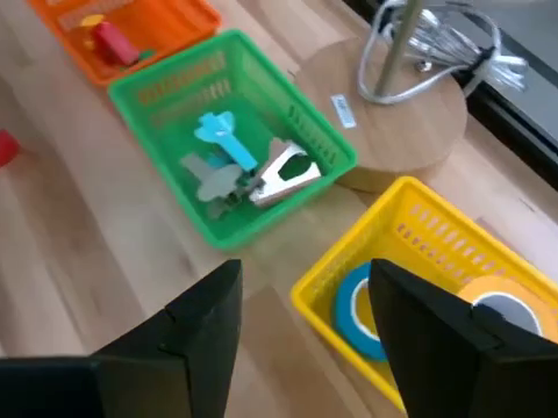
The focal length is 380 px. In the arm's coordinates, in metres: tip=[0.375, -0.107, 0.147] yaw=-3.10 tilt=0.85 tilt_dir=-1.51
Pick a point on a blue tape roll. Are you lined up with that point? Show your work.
Blue tape roll: at (363, 340)
Spot straight below the gripper: (298, 348)
Error right in the picture ~ 0.040 m
Error up in the picture ~ 0.002 m
Picture right, in the arm's axes = (cos(yaw), sin(yaw)) = (cos(-3.10), sin(-3.10)) = (-0.999, -0.042)
Picture up, in the arm's axes = (-sin(yaw), cos(yaw)) = (0.042, -0.999)
Move = error right * picture right + error up * picture up = 0.040 * (-0.999, -0.042) + 0.002 * (0.042, -0.999) = (-0.040, -0.004) m
New position = tip + move = (0.375, -0.107) + (-0.040, -0.004) = (0.335, -0.111) m
Length of the move = sqrt((-0.040)**2 + (-0.004)**2) = 0.040 m
Lined up (within 0.02 m)? 0.040 >= 0.02, so no
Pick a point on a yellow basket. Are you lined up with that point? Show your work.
Yellow basket: at (412, 231)
Spot straight below the gripper: (298, 348)
Error right in the picture ~ 0.082 m
Error up in the picture ~ 0.076 m
Picture right, in the arm's axes = (cos(yaw), sin(yaw)) = (cos(-3.10), sin(-3.10)) = (-0.999, -0.042)
Picture up, in the arm's axes = (-sin(yaw), cos(yaw)) = (0.042, -0.999)
Move = error right * picture right + error up * picture up = 0.082 * (-0.999, -0.042) + 0.076 * (0.042, -0.999) = (-0.079, -0.079) m
New position = tip + move = (0.375, -0.107) + (-0.079, -0.079) = (0.296, -0.186) m
Length of the move = sqrt((-0.079)**2 + (-0.079)**2) = 0.112 m
Lined up (within 0.02 m)? 0.112 >= 0.02, so no
